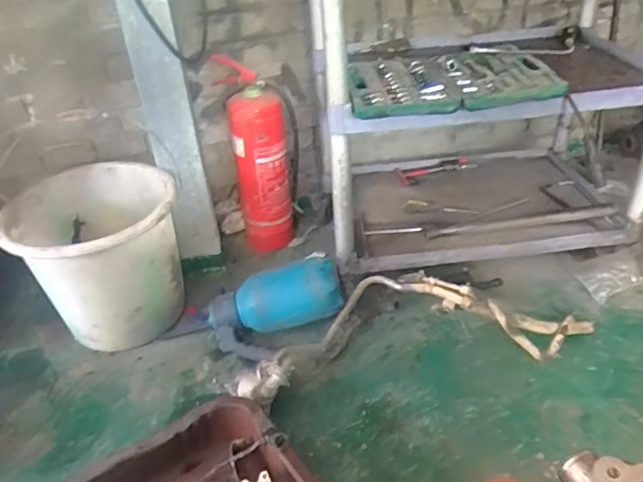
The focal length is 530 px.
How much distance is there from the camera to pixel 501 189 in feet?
3.65

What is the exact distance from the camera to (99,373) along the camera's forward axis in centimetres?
103.6

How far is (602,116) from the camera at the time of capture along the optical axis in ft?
3.35

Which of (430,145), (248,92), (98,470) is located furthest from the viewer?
(248,92)

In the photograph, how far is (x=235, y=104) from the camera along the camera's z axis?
126.1 centimetres

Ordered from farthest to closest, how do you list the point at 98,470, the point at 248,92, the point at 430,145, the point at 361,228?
the point at 248,92 > the point at 361,228 > the point at 430,145 > the point at 98,470

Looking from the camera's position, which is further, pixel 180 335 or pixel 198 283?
pixel 198 283

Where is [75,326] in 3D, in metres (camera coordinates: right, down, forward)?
(-0.504, 0.175, 1.095)

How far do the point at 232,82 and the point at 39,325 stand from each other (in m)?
0.66

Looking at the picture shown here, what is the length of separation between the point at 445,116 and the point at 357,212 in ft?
0.86

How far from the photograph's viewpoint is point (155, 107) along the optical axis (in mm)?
1068

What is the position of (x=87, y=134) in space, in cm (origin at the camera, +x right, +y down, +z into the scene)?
(-51.2, -23.3, 116.9)

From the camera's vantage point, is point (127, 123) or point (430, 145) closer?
point (430, 145)

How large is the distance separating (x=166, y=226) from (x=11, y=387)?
0.43 m

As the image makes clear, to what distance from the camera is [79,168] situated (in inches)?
42.90

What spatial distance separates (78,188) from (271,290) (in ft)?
1.48

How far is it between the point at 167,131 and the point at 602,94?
0.85m

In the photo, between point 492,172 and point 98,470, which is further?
point 492,172

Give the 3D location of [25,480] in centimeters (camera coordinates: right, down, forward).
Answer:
(-47.9, 38.8, 86.6)

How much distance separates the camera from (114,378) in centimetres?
103.2

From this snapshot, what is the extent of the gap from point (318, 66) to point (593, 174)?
0.65m

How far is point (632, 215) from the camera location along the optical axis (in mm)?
1106

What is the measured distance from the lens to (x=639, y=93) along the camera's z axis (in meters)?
0.98
